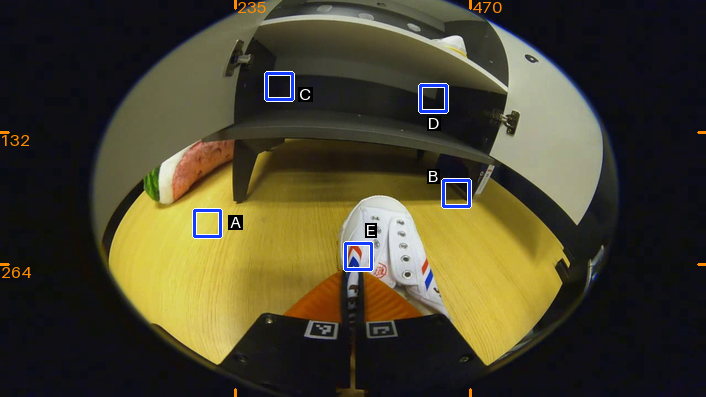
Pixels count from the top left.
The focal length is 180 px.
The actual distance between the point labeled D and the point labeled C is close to 44.7 centimeters.
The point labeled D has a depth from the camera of 42.0 centimeters.
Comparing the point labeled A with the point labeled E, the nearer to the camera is the point labeled E.
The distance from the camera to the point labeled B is 37.1 centimeters.
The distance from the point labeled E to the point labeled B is 34.1 centimeters.
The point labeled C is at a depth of 32.1 centimeters.
